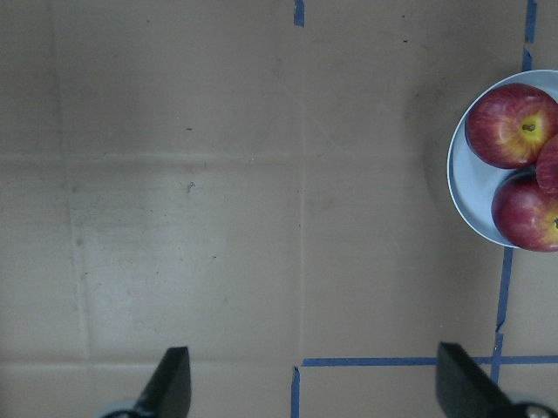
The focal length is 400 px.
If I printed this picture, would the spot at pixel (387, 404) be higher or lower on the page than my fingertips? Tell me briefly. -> The spot at pixel (387, 404) is lower in the picture.
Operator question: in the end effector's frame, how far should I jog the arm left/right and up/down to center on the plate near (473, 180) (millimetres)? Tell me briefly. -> You'd move 193 mm to the right and 63 mm up.
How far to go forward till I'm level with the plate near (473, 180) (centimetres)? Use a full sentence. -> The gripper's remaining advance to be level with the plate near (473, 180) is 28 cm.
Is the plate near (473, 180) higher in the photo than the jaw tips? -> Yes.
